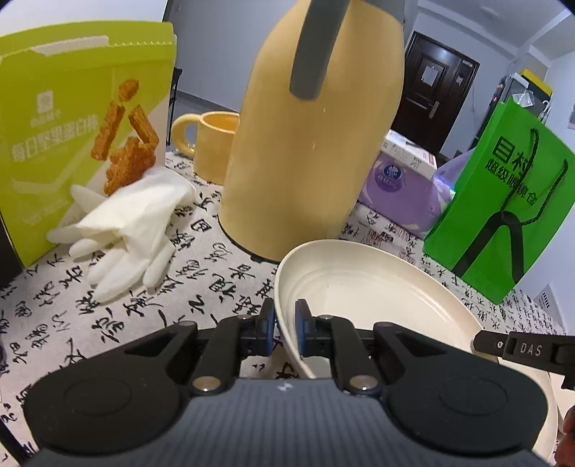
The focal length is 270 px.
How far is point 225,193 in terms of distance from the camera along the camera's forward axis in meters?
0.273

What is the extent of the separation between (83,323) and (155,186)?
15.9 cm

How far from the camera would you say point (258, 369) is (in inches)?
7.18

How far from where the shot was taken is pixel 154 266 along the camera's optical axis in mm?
210

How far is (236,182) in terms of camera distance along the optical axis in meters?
0.248

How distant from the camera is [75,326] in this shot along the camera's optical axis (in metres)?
0.151

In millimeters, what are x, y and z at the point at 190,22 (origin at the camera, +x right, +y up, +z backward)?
(-1301, 2952, -2589)

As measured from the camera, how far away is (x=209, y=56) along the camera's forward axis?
2.714 m

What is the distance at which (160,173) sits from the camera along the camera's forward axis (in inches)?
10.85

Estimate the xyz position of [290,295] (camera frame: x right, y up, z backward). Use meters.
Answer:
(0.003, -0.038, -0.178)

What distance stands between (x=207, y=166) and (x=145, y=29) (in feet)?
0.665

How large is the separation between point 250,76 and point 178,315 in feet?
0.693

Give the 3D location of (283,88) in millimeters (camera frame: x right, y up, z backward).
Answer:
(-2, 111, -176)

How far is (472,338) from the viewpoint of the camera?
18.0 centimetres

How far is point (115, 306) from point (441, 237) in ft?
1.374

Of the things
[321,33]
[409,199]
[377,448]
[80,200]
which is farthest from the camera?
[409,199]

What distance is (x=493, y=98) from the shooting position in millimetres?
2060

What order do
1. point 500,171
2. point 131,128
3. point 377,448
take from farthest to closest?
point 500,171
point 131,128
point 377,448

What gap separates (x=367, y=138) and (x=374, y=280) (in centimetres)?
12.4

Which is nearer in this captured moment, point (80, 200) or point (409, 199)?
point (80, 200)

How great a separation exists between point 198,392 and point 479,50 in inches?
202.13

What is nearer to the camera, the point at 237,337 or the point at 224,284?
the point at 237,337

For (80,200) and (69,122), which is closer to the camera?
(69,122)
